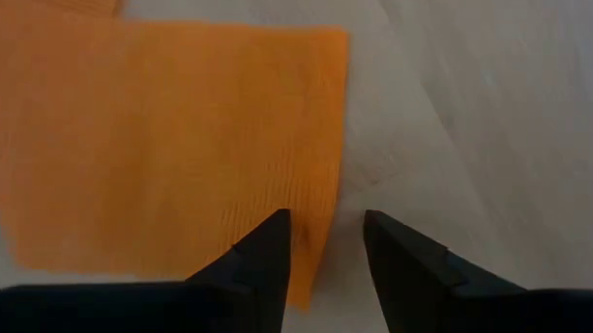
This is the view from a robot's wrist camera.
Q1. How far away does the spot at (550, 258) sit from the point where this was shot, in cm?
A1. 9.9 centimeters or so.

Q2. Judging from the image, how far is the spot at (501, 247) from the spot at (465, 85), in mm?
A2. ~56 millimeters

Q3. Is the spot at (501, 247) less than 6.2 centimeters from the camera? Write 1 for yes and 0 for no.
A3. 0

